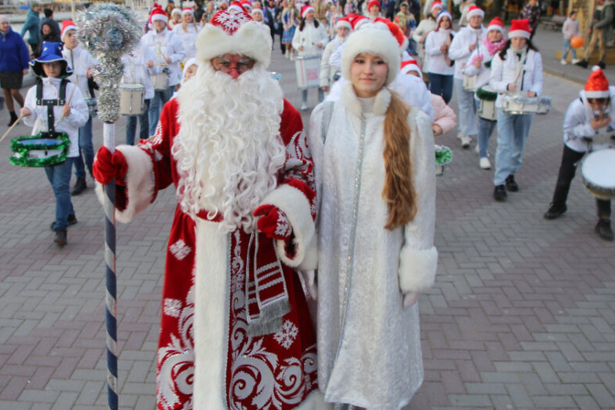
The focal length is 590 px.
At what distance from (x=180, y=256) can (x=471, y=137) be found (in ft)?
25.8

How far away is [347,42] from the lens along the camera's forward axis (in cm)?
281

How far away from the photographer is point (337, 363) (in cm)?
289

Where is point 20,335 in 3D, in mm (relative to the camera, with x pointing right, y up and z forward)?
(-2074, -948, 4113)

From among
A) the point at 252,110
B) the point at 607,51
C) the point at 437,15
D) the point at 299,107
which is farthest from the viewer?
the point at 607,51

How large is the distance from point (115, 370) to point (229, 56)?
168 cm

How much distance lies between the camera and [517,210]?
6961mm

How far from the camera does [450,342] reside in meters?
4.30

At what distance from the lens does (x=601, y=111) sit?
5.82 metres

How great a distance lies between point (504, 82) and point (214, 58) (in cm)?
528

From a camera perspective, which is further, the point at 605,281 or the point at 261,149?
the point at 605,281

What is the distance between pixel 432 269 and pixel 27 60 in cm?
1046

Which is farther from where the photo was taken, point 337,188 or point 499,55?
point 499,55

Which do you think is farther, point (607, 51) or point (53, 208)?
point (607, 51)

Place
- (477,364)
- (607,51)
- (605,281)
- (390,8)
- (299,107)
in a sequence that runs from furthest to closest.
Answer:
(390,8) → (607,51) → (299,107) → (605,281) → (477,364)

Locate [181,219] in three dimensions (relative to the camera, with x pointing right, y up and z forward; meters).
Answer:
(-0.61, -0.07, 2.80)

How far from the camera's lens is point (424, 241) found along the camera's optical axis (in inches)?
108

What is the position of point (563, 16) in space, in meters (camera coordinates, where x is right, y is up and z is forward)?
(13.28, 9.86, 31.95)

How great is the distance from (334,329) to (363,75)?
1.22 meters

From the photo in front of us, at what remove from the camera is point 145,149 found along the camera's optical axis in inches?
113

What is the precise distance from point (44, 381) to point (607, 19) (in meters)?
16.4

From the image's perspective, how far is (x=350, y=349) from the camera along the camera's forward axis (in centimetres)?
286

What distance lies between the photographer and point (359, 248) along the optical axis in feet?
9.13
